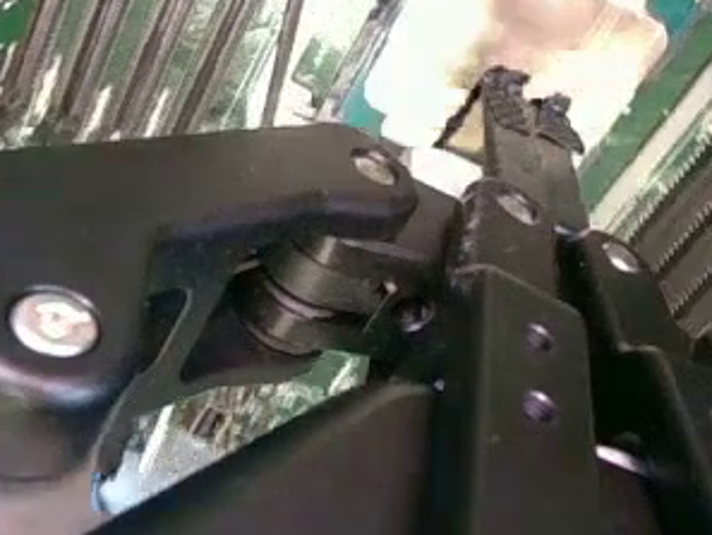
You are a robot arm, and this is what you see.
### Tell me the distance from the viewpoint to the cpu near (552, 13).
approx. 15.5 cm

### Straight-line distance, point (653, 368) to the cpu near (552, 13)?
approx. 7.8 cm

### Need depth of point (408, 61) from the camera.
approx. 16.4 cm

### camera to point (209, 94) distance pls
approx. 18.0 cm

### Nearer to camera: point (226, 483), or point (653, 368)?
point (226, 483)

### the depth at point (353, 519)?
approx. 7.1 cm

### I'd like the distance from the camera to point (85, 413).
approx. 7.0 cm

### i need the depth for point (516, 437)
approx. 7.7 cm

